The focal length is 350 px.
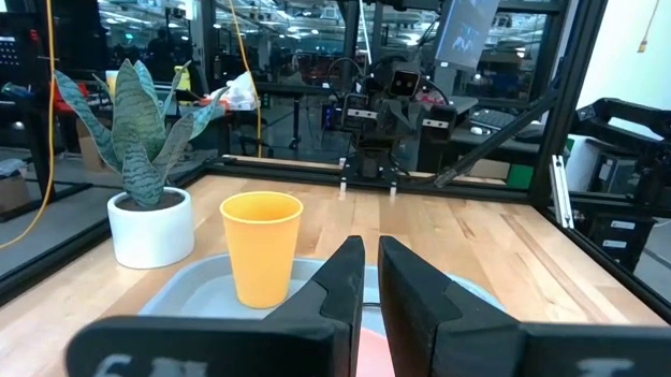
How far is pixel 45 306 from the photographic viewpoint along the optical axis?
34.7 cm

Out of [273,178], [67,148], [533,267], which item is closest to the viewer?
[533,267]

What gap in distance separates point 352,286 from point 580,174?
374.3cm

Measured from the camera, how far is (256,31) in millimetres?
3518

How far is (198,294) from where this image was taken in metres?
0.377

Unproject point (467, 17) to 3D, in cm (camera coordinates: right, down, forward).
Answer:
(43.2, -55.8, 113.0)

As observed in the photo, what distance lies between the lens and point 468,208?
0.703 m

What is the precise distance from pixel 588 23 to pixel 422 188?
1.403ft

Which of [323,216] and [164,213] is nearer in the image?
[164,213]

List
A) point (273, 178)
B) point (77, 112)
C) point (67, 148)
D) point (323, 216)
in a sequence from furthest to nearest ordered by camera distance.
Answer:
point (67, 148) > point (273, 178) > point (323, 216) > point (77, 112)

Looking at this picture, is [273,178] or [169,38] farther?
[169,38]

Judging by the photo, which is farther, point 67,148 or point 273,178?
point 67,148

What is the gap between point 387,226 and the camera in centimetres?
59.6

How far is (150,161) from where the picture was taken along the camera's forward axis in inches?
16.29

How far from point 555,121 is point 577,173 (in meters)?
2.973

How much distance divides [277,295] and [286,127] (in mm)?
3404

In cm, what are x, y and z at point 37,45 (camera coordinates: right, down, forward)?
(-154.3, -73.8, 179.7)

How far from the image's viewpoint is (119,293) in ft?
1.234

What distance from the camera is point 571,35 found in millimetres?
650

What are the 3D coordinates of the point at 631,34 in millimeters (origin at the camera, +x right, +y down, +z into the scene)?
(2324, -1204, 2693)

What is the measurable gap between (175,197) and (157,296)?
0.168 metres

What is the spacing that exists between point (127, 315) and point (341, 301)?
365 mm

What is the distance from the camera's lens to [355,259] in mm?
86
